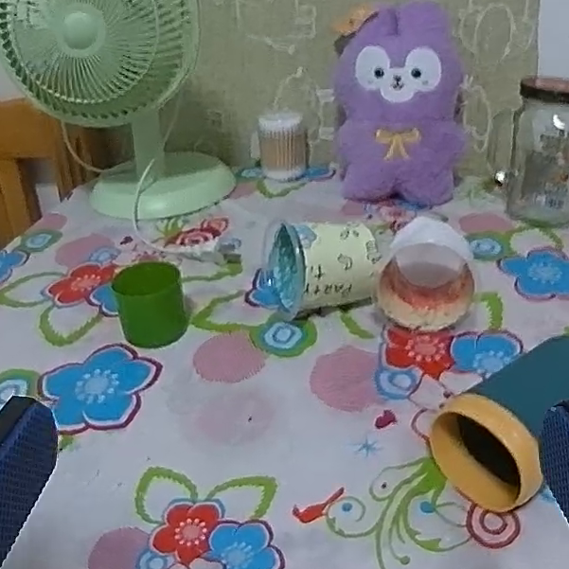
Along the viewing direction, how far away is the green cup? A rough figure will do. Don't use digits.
Three hundred ninety-six millimetres
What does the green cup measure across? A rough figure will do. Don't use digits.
Forty-eight millimetres
